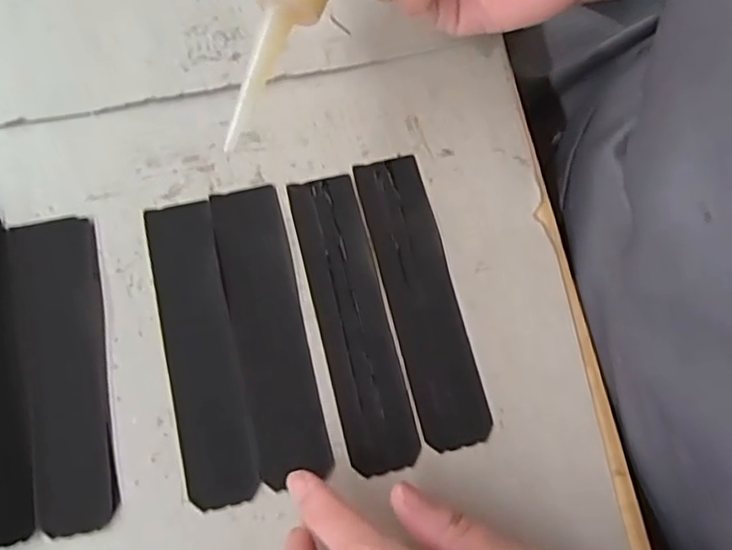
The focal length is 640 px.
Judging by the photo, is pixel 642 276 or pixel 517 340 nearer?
pixel 642 276

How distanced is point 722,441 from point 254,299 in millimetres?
197

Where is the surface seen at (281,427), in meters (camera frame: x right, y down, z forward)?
(-0.038, 0.068, 0.287)

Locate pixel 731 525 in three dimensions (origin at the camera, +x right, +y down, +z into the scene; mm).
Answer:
(120, 82, 209)

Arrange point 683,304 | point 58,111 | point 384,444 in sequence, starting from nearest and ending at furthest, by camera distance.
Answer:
1. point 683,304
2. point 384,444
3. point 58,111

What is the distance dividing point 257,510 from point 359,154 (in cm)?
17.3

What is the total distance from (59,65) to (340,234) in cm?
16.8

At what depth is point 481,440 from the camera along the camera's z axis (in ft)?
0.934

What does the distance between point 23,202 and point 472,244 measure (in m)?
0.217

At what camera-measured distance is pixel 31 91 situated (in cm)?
31.8

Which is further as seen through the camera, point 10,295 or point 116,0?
point 116,0

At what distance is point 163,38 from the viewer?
0.330 metres

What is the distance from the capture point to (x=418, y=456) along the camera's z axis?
0.283 m

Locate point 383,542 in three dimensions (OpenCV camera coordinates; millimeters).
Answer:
(6, 99, 236)

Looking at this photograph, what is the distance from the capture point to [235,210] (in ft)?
1.016

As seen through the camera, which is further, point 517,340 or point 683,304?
point 517,340

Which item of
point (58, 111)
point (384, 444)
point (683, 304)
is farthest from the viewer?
point (58, 111)

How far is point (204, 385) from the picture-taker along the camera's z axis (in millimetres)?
290

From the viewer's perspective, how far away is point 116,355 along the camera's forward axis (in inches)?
11.52

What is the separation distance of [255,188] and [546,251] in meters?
0.143

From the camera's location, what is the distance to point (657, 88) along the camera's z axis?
0.228 meters

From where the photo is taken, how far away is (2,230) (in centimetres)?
30.1

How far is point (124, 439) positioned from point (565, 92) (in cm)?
32.1
